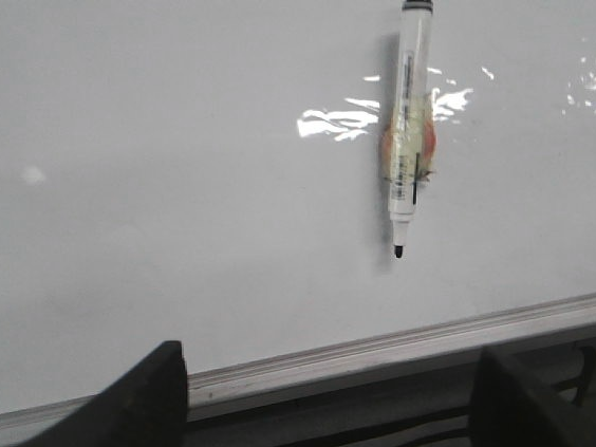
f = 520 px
Tell me the gap between the fingertips and the whiteboard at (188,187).
19.3 centimetres
what's the side-to-side gap from the fingers to the marker
Right 4.3 centimetres
how far ahead of the gripper tips is the marker along its axis
17.2 centimetres
